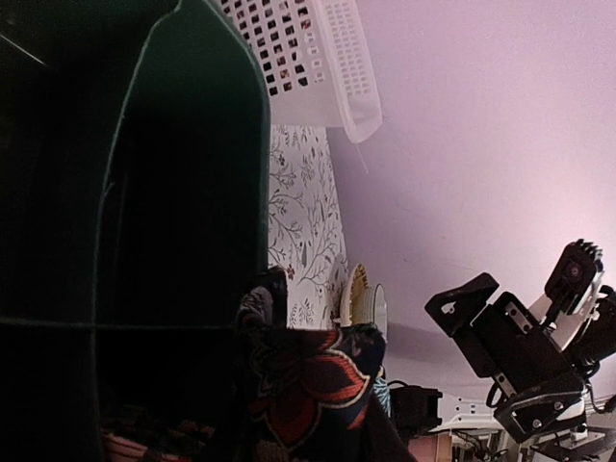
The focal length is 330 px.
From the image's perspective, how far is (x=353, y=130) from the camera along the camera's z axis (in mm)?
231

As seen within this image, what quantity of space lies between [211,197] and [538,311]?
0.888 feet

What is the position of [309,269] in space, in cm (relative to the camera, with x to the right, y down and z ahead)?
(0.5, 5.6, 41.7)

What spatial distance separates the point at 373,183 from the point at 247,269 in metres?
0.539

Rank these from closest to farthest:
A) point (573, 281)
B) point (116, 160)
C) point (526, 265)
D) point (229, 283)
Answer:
point (229, 283), point (116, 160), point (573, 281), point (526, 265)

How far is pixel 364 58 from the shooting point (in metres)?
0.481

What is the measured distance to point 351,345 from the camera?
64 millimetres

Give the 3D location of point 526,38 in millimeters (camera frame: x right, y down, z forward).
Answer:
(428, -363, 465)

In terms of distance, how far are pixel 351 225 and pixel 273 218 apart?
0.355 meters

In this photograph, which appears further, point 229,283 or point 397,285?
point 397,285

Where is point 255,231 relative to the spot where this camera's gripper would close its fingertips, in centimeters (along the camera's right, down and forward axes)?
(-2.0, -5.0, 3.3)

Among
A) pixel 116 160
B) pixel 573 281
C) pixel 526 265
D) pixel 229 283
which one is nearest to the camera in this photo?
pixel 229 283

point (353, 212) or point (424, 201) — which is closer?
point (424, 201)

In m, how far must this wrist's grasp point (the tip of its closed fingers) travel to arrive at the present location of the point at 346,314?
0.369

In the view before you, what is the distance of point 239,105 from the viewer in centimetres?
13.6

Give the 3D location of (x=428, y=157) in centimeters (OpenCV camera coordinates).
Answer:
(23.5, -13.1, 58.6)

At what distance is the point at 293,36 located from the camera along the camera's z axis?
0.686 feet

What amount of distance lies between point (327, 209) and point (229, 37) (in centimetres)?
42.2

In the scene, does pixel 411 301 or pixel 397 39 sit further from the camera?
pixel 411 301

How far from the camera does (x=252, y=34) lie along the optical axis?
0.223 m

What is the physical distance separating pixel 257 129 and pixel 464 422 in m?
0.532

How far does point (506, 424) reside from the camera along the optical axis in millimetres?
158

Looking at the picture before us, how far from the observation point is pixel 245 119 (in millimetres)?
136

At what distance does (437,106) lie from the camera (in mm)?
558

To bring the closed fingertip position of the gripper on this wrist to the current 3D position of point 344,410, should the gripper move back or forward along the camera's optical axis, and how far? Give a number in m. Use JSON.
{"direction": "back", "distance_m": 0.037}

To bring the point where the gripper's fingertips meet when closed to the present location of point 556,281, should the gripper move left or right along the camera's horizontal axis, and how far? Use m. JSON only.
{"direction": "right", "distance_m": 0.189}

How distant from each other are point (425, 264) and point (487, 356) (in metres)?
0.412
